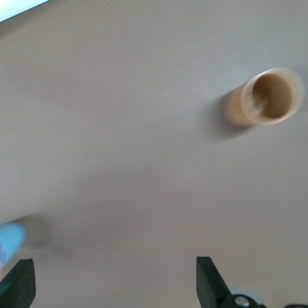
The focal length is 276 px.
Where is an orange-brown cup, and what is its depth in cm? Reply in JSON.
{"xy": [268, 96], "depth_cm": 50.9}
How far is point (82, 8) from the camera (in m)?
0.551
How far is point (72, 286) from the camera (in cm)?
63.2
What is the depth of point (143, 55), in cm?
55.0
